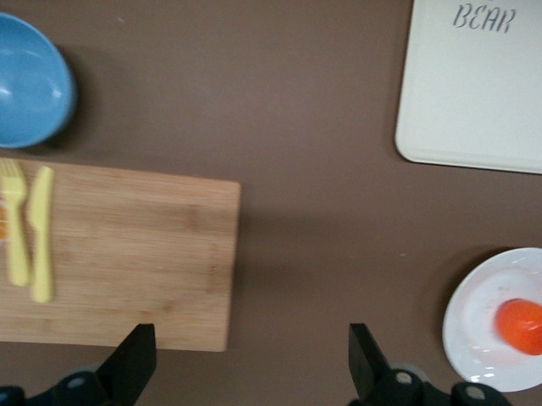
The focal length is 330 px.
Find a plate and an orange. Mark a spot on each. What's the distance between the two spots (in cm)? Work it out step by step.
Plate: pixel (471, 326), depth ≈ 49.1 cm
Orange: pixel (518, 326), depth ≈ 46.8 cm
Difference across the image ≈ 5.5 cm
Depth difference = 49.1 - 46.8 = 2.3 cm
Distance = sqrt(difference across the image^2 + depth difference^2) = sqrt(5.5^2 + 2.3^2) = 6.0 cm
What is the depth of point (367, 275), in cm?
46.8
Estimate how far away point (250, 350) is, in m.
0.466
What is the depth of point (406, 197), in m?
0.458
